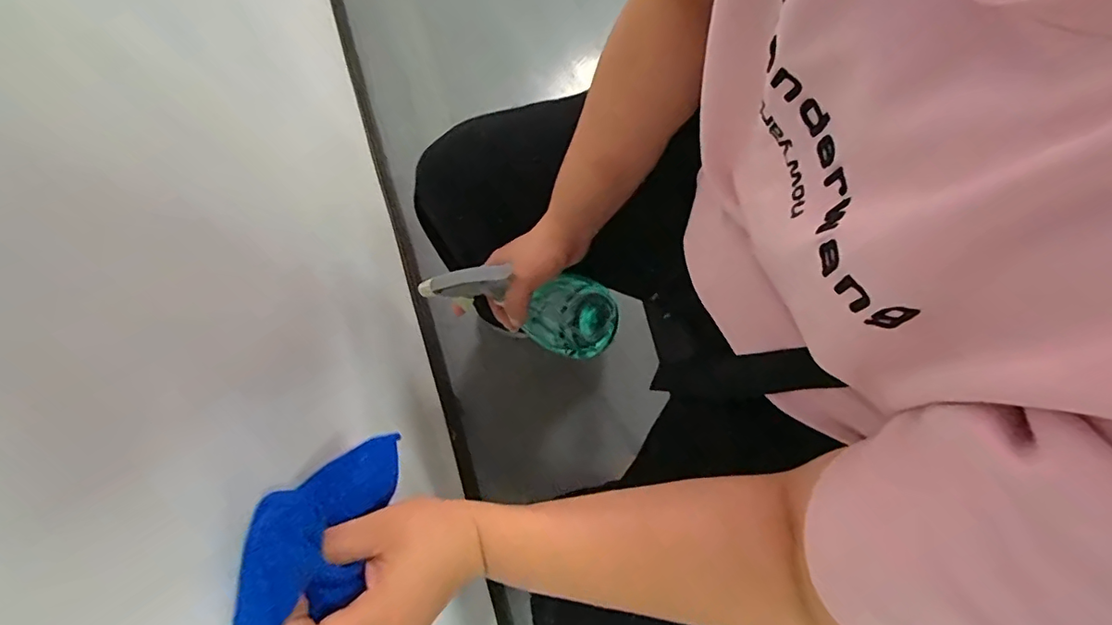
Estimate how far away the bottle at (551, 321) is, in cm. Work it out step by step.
Opposite edges: (422, 281), (610, 343)
True size ≈ 19.8 cm
Apparent size = sqrt((610 - 422)^2 + (343 - 281)^2) = 198 px
Focal length ≈ 520 px
Distance = focal length * true size / apparent size = 520 * 19.8 / 198 = 52.0 cm
